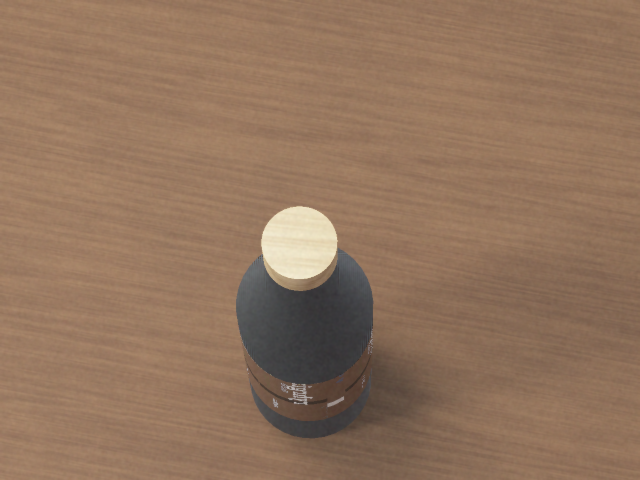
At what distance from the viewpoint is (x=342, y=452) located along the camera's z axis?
1.078m

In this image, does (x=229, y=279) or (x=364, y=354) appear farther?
(x=229, y=279)

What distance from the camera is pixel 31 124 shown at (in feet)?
3.709

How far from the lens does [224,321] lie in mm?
1098

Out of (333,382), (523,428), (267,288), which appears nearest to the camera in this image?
(267,288)

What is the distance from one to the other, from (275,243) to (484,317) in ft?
0.828

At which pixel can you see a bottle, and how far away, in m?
(306, 327), 0.921 m

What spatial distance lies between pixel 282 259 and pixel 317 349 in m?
0.081

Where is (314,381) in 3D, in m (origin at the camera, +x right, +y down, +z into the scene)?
(-0.002, 0.062, 0.966)

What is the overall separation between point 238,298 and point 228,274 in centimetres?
15.1

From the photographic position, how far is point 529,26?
3.747 feet

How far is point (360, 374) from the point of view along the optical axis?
1.005 metres

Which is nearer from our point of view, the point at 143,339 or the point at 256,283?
the point at 256,283

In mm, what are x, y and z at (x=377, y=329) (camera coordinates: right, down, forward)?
(29, 45, 1096)

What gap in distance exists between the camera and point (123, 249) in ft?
3.642

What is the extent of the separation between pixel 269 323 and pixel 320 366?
0.111 ft

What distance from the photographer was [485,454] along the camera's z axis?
1.076 metres

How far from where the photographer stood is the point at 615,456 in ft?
3.527
